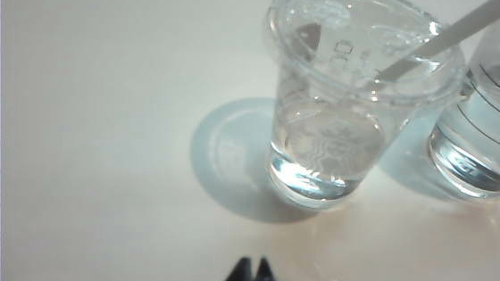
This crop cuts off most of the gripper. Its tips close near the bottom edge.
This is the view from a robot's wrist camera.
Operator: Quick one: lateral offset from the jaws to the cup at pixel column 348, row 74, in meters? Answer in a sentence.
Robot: Seen from the wrist camera, the cup at pixel column 348, row 74 is offset from the fingertips by 0.036 m right.
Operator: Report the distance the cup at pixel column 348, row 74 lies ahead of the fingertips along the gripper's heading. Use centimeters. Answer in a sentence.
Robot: For the fingertips to be even with the cup at pixel column 348, row 74, the arm must advance 12.5 cm.
